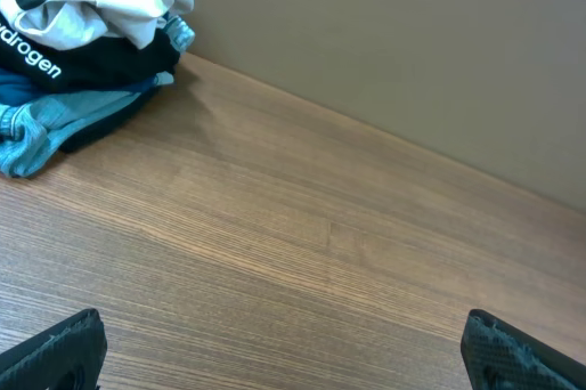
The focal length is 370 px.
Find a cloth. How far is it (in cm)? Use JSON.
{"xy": [6, 137], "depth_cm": 28.1}
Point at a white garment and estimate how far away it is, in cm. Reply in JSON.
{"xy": [82, 15], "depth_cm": 28.8}
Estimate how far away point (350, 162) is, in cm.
50.1
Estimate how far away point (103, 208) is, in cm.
30.1
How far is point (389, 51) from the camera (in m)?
0.547
